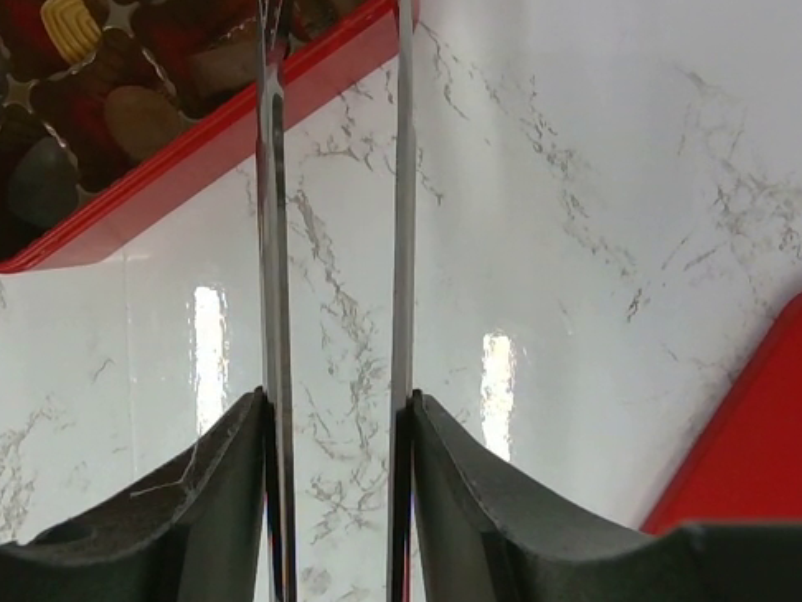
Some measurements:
> In the camera's view, should the gripper head right or left to get from the chocolate at <68, 17> to the flat red lid at <792, 399>?
right
> With a horizontal ruler's zero at the left edge of the photo, which has the smaller reading, the flat red lid at <792, 399> or the chocolate at <68, 17>?
the chocolate
> If the robot turned its wrist camera as little as possible so that the red square box at <132, 193> ended up dead centre, would it turn right or left?
left
> If the red square box at <132, 193> were knocked straight sideways toward the closer of the photo's left and right edges, which edge would it head for, left or right?
left
> Once the picture is rotated 180 degrees, which would have the larger top-origin y pixel value, the flat red lid at <792, 399> or the chocolate at <68, 17>?
the chocolate
